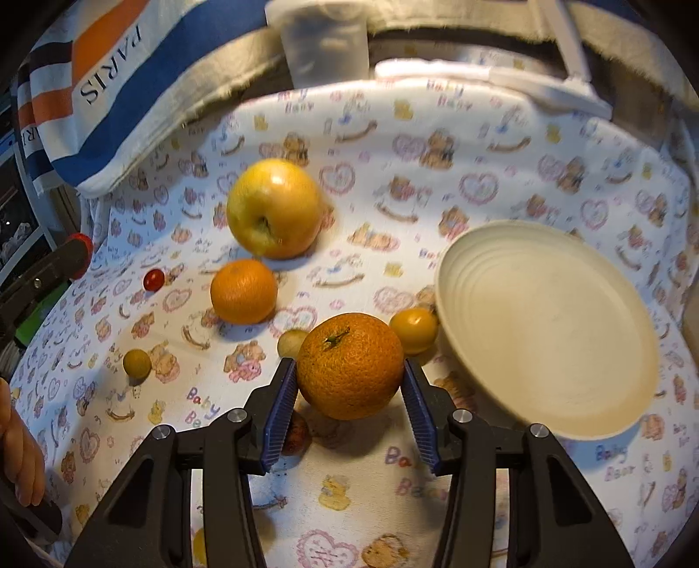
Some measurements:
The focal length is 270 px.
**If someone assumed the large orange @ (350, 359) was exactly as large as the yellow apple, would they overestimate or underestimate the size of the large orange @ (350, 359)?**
overestimate

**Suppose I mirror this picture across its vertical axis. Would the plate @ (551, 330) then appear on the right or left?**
left

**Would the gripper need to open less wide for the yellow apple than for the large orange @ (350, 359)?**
no

